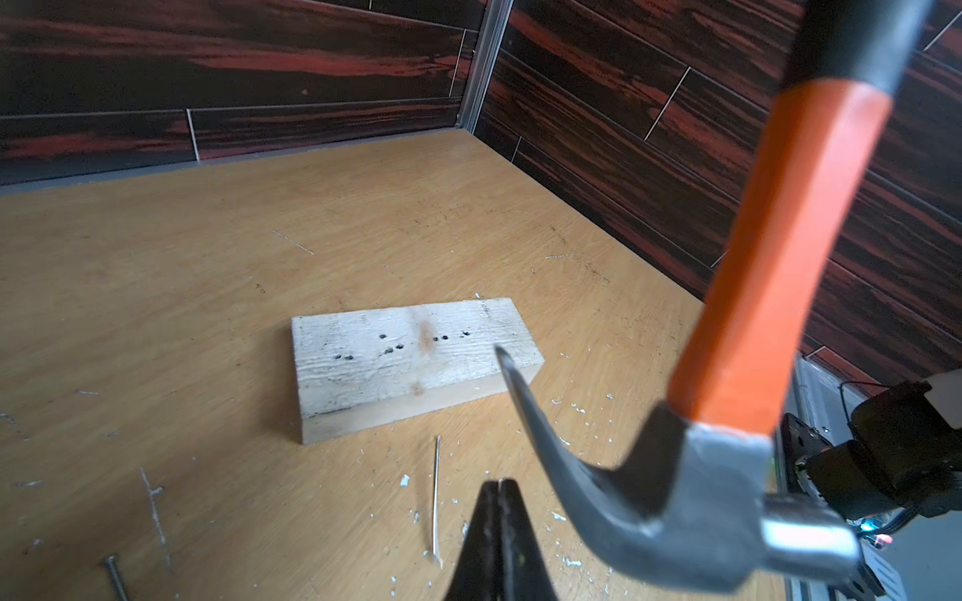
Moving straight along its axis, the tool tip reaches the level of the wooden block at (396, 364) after 14.5 centimetres.
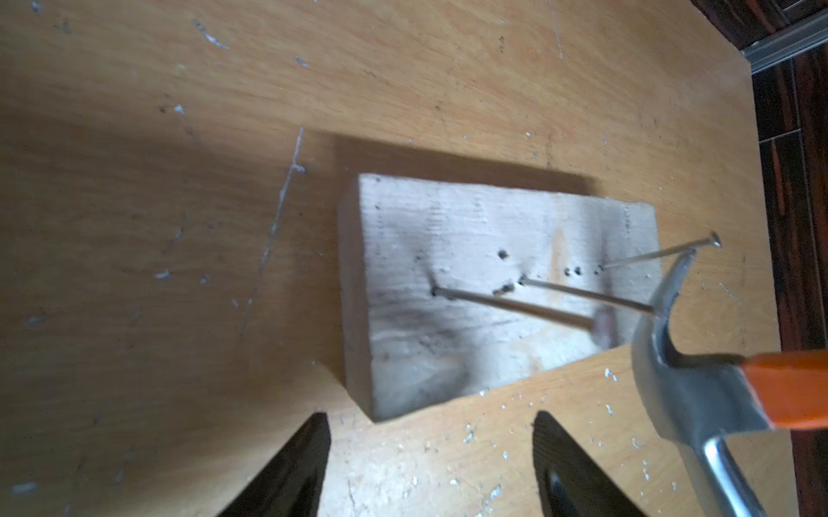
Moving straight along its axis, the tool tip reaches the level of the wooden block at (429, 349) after 1.6 centimetres.
